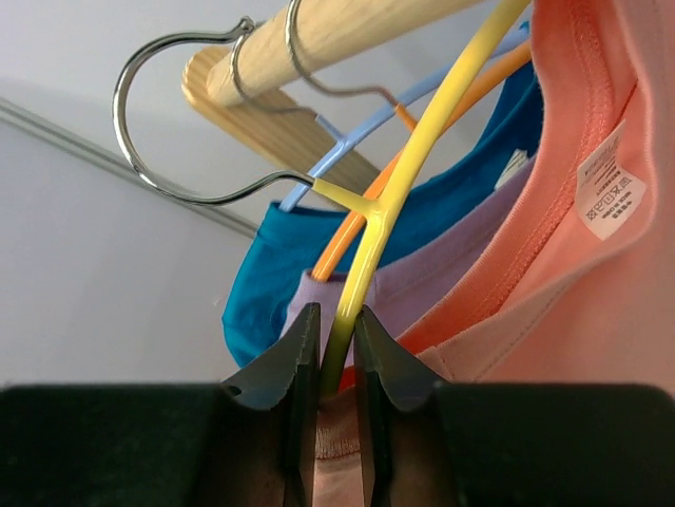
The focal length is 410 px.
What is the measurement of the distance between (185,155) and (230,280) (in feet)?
1.028

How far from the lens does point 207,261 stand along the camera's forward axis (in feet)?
3.085

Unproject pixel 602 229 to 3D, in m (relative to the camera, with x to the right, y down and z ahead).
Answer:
(0.099, -0.011, 0.155)

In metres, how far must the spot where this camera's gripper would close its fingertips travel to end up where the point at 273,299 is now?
0.180

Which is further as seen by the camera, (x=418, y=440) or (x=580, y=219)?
(x=580, y=219)

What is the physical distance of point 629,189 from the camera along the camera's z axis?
0.151 meters

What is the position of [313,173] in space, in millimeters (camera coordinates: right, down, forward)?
(-18, -54, 266)

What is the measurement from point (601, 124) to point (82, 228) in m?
0.876

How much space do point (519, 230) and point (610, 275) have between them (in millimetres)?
37

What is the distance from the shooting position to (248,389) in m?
0.074

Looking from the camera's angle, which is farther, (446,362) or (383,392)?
(446,362)

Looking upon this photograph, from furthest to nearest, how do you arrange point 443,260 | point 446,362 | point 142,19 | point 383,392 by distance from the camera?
1. point 142,19
2. point 443,260
3. point 446,362
4. point 383,392

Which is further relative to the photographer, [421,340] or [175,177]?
[175,177]

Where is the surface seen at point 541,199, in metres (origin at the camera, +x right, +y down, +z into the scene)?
(0.078, -0.023, 0.161)

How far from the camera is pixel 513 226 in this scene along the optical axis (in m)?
0.160

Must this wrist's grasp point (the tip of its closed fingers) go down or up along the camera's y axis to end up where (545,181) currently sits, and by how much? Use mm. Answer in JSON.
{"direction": "up", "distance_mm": 49}

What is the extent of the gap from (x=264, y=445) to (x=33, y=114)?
3.059ft

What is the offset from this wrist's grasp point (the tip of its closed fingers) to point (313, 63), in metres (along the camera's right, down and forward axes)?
(-0.009, -0.095, 0.011)

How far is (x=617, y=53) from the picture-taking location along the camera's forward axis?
0.144 metres

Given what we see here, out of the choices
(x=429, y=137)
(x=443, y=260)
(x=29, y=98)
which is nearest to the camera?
(x=429, y=137)

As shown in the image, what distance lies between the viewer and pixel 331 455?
0.131m

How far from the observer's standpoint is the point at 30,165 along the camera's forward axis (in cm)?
75.4

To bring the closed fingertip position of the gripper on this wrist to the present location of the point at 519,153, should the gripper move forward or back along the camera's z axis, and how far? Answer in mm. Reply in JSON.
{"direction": "forward", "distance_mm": 99}

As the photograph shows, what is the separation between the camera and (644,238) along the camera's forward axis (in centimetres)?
15.0

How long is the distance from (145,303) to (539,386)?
91.5 cm

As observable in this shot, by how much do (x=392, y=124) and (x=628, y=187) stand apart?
45.8 centimetres

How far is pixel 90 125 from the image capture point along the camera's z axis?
0.748 metres
